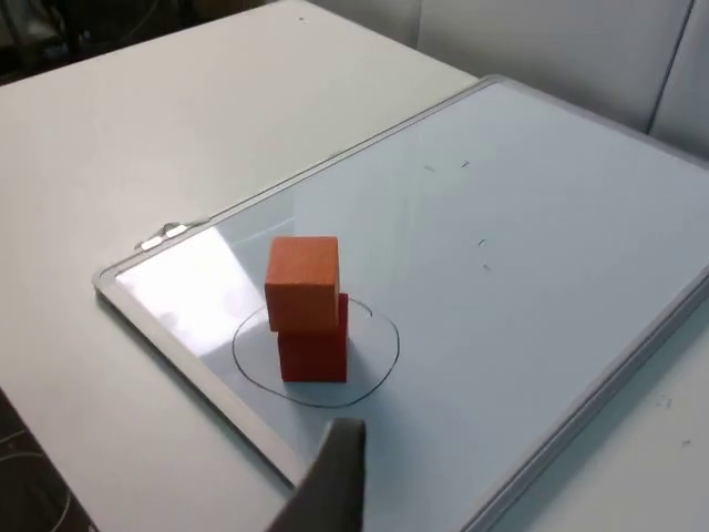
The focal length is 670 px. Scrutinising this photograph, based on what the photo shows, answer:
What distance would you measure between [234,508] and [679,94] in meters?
0.651

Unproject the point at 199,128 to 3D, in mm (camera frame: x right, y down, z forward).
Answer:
(-183, -188, 810)

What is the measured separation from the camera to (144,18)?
8.947 feet

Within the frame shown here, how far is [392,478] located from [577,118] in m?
0.548

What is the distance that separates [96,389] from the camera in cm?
51.9

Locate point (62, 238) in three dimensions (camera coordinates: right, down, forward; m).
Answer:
(-0.279, -0.045, 0.652)

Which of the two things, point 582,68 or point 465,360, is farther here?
point 582,68

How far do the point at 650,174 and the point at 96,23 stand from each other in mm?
2492

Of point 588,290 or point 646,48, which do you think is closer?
point 588,290

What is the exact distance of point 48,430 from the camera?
1.610ft

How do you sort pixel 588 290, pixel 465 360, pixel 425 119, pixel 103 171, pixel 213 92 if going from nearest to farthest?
pixel 465 360
pixel 588 290
pixel 103 171
pixel 425 119
pixel 213 92

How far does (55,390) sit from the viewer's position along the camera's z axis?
51.7 cm

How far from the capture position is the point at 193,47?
97.4cm

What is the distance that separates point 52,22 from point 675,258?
252.1 cm

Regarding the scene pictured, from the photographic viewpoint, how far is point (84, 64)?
93.0cm

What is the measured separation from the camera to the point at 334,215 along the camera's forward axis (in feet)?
2.210

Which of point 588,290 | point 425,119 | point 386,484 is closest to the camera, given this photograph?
point 386,484

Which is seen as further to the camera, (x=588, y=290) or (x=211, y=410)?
(x=588, y=290)

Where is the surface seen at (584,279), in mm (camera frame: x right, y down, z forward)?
(206, -5, 606)

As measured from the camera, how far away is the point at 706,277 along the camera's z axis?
609 mm

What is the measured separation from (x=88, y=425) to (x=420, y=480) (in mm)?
243

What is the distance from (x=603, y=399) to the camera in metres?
0.513

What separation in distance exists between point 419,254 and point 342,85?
360mm
